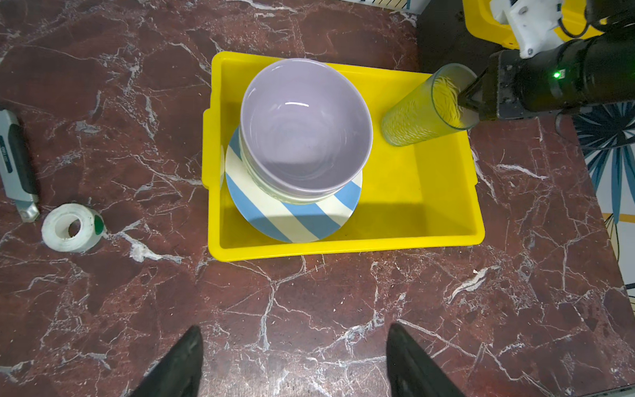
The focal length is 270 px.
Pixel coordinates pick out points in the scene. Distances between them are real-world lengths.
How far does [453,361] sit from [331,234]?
0.912ft

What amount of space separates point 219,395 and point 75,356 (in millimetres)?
174

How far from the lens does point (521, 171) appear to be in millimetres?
581

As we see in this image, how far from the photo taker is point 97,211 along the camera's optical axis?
333 millimetres

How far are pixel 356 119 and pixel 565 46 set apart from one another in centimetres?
20.1

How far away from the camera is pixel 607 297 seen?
1.894ft

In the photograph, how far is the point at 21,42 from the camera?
34.0 centimetres

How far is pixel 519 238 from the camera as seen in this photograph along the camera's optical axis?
1.778 ft

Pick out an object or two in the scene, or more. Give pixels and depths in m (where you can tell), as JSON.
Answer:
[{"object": "clear ribbed glass tumbler", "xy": [417, 115]}, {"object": "stacked lilac bowl", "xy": [306, 132], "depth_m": 0.353}, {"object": "shallow bright yellow plastic bin", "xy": [347, 249], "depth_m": 0.324}]

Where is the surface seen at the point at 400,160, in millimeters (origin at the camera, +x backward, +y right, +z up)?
(-490, 144, 65)

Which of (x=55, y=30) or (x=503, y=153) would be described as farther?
(x=503, y=153)

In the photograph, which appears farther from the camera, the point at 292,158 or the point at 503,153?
the point at 503,153

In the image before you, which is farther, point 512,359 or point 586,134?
point 586,134

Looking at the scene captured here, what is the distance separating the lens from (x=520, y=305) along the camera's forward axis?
51.0cm

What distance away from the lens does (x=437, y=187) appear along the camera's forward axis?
1.508ft

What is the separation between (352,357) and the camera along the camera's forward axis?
0.401 metres

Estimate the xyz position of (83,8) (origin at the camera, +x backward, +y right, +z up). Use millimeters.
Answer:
(-375, -367, 279)

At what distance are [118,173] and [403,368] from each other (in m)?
0.410
